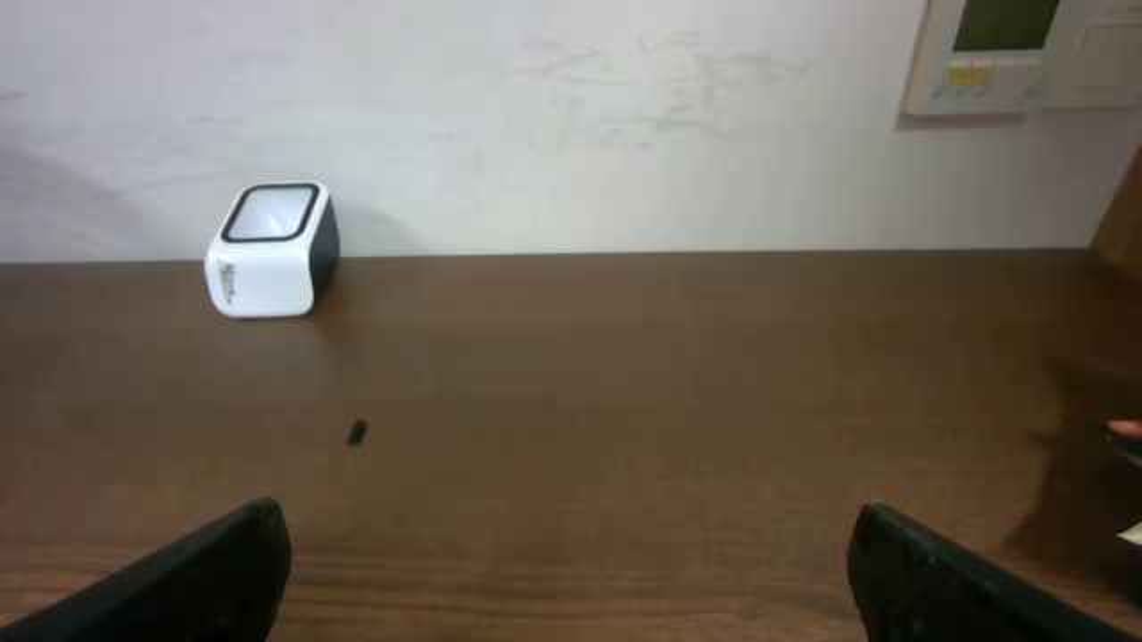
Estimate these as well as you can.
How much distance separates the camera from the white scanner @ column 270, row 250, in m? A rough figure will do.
roughly 0.49 m

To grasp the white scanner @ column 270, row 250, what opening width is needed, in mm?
roughly 112 mm

